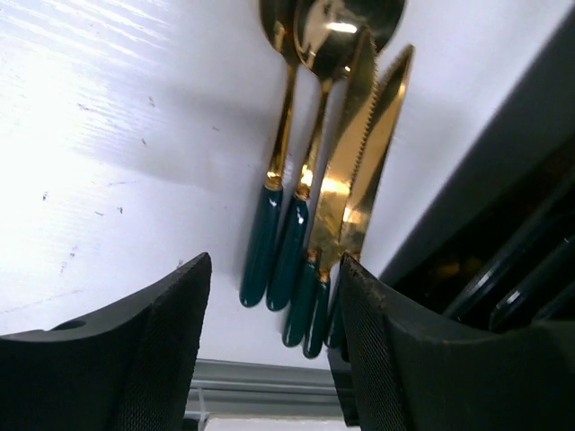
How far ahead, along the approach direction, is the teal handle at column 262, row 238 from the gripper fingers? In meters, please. 0.025 m more.
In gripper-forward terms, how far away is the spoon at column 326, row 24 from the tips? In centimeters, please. 5.7 cm or so.
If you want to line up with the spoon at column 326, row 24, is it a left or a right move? Right for the spoon at column 326, row 24.
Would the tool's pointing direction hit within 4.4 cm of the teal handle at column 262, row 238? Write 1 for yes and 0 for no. 1
